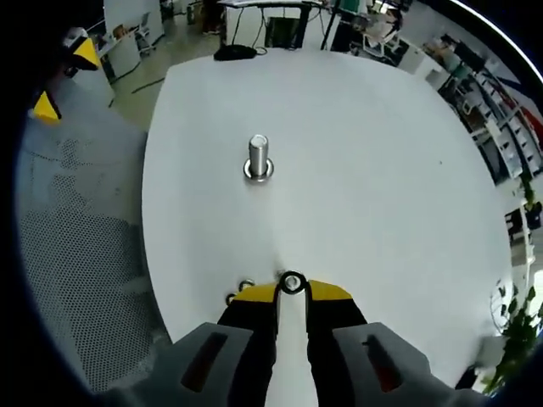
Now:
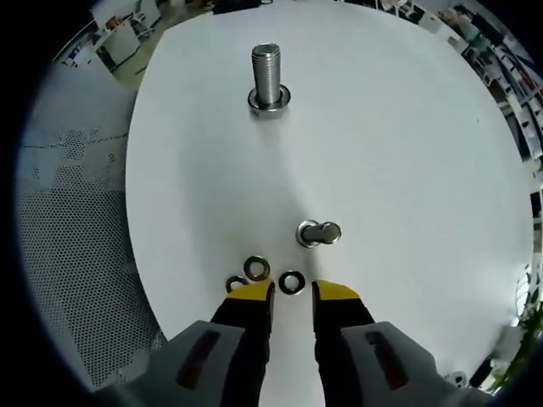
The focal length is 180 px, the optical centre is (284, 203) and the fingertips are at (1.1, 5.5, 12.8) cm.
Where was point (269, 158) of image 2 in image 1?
[257, 215]
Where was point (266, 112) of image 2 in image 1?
[256, 181]
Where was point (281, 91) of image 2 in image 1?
[267, 164]
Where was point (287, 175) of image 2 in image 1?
[270, 229]
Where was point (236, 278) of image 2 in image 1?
[233, 295]
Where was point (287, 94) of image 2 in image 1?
[271, 167]
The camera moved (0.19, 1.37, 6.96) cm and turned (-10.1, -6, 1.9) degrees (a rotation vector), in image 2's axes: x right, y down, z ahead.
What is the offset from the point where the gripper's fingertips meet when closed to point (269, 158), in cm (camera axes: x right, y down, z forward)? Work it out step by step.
In image 1: (257, 215)
Lens distortion: small
Without the rotation = (257, 215) rotated by (10.1, 6, -1.9) degrees = (276, 184)
Parallax in y = 184 - 158 = 26 px
Pixels from centre = 184 - 203 = -19 px
Depth = (focal length * move down - pixels from centre * move ahead) / parallax = (180 * 1.37 - (-19) * 6.96) / 26 = (246.6 - (-132.24)) / 26 = 378.84 / 26 = 14.6 cm
Right of the camera = (x - centre x) * depth / focal length = (269 - 284) * 14.6 / 180 = -1.2 cm
Down from the camera = (y - centre y) * depth / focal length = (158 - 203) * 14.6 / 180 = -3.6 cm
From the fingertips = (right, down, depth) - fingertips = (-1.2, -3.6, 14.6) - (1.1, 5.5, 12.8) = (-2.3, -9.1, 1.8) cm
Between the fingers? no
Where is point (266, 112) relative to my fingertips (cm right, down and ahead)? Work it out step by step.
In image 1: (256, 181)
Lens distortion: too large to triangulate
Depth ≈ 13.7 cm
Right of the camera ≈ -1.5 cm
Down from the camera ≈ -7.7 cm
From the fingertips = (right, down, depth) - fingertips = (-1.5, -7.7, 13.7) - (1.1, 5.5, 12.8) = (-2.6, -13.2, 0.9) cm
Between the fingers? no
